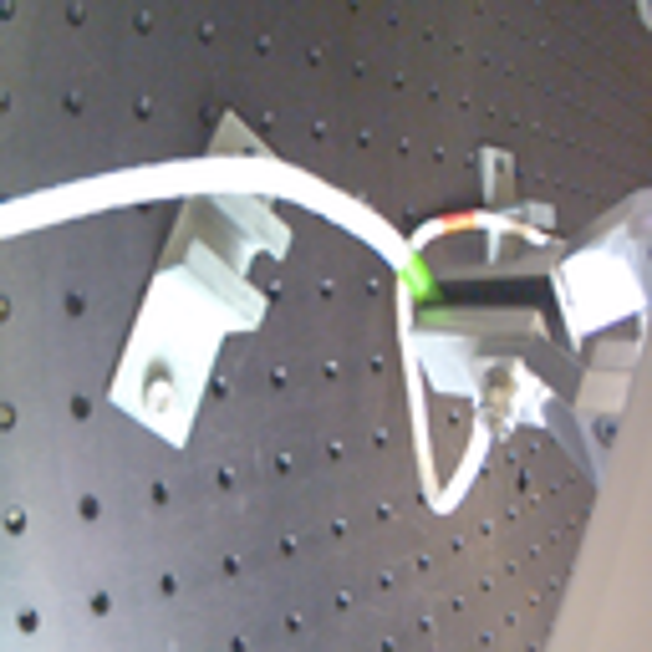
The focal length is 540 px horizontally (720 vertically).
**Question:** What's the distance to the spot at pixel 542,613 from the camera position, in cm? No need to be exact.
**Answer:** It's 31 centimetres away.

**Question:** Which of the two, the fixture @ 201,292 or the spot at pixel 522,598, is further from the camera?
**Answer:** My answer is the spot at pixel 522,598.

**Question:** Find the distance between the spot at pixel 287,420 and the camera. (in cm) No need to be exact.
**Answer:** Approximately 20 centimetres.

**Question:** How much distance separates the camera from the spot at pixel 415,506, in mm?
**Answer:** That's 241 millimetres.

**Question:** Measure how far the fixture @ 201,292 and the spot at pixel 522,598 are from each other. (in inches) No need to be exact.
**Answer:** Roughly 9 inches.

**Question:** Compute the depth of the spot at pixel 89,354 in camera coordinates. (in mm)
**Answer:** Close to 160 millimetres.

